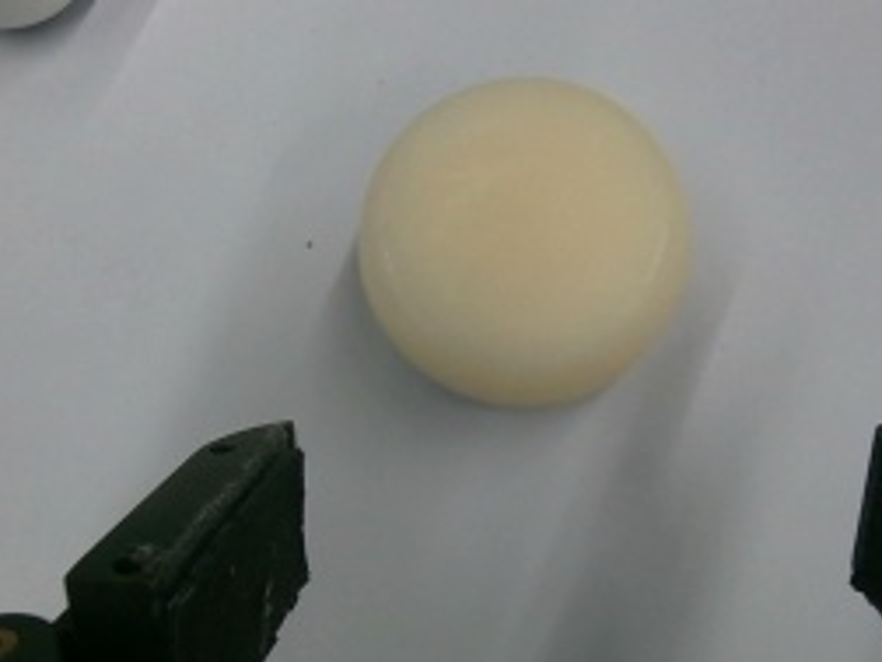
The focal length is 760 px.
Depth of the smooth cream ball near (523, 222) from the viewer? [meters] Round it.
I'd say 0.15 meters.
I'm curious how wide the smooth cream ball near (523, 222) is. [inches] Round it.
Maybe 3 inches.
